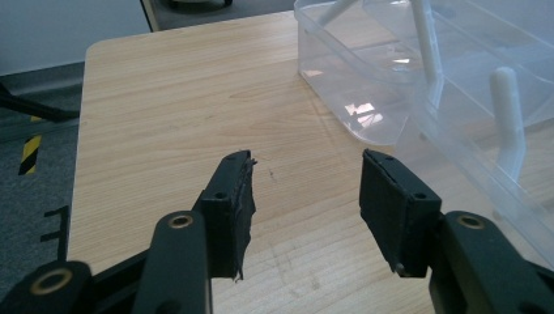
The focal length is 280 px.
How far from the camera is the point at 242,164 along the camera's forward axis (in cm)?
9.2

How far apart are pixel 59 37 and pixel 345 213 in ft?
4.66

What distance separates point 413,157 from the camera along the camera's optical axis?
204 mm

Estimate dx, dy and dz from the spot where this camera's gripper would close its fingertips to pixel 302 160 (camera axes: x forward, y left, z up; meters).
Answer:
(0.157, -0.014, 0.005)

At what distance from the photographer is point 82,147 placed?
27.9 centimetres

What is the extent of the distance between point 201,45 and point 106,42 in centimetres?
13.7

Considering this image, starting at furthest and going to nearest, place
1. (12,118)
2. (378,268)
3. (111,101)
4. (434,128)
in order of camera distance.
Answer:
(12,118), (111,101), (378,268), (434,128)

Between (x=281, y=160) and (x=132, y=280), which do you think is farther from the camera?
(x=281, y=160)

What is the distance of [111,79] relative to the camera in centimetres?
34.7

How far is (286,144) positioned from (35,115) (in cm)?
121.0

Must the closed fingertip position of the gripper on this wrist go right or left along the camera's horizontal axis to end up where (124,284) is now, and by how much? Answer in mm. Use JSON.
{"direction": "left", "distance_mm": 45}

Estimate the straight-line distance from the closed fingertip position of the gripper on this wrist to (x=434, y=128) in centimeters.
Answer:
10.7

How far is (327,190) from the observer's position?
0.820ft

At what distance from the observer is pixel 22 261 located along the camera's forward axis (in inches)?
30.85

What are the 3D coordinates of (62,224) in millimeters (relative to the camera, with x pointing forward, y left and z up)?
(848, 649, -202)

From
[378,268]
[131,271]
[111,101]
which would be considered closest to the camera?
[131,271]

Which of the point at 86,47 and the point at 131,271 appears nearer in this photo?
the point at 131,271

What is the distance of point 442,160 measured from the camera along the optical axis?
0.18m

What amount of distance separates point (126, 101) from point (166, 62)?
3.23 inches

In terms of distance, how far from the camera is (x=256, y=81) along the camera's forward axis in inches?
13.63

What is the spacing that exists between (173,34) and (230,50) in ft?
0.32

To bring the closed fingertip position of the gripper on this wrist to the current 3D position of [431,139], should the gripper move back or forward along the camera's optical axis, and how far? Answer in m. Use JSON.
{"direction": "forward", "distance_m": 0.059}

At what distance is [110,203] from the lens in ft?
0.79

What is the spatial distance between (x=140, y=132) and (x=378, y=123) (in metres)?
0.25

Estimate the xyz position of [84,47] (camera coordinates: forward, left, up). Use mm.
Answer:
(1210, 830, 471)

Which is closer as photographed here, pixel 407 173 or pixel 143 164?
pixel 407 173

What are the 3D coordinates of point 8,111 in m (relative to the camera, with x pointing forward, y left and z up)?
(1.135, 1.083, 0.183)
